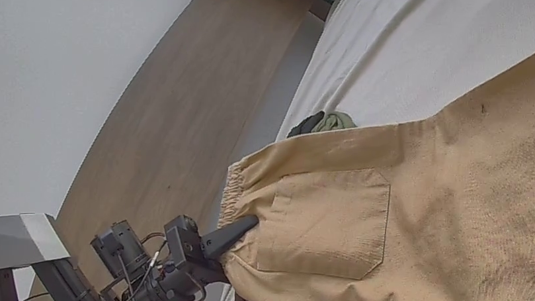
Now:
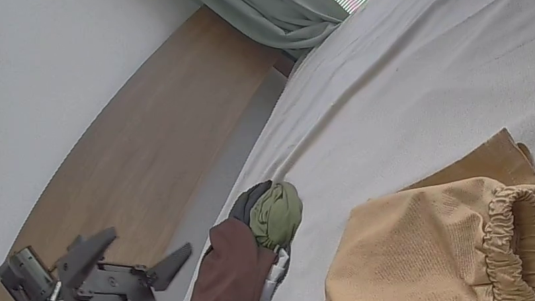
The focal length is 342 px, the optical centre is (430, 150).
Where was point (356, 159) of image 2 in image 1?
[416, 77]
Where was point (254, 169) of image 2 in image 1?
[303, 104]
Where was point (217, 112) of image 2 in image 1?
[257, 58]
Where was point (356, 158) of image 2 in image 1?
[416, 75]
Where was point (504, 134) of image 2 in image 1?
out of view
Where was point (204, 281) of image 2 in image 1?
hidden
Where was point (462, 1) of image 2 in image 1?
out of view
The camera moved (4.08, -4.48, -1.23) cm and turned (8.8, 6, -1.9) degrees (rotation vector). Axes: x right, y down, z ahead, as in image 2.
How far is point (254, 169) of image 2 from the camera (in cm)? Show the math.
In image 1: (303, 104)
Lens distortion: too large to triangulate
Depth ≈ 89.4 cm
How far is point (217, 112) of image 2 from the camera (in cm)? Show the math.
In image 1: (257, 58)
Lens distortion: too large to triangulate
Depth ≈ 110.0 cm
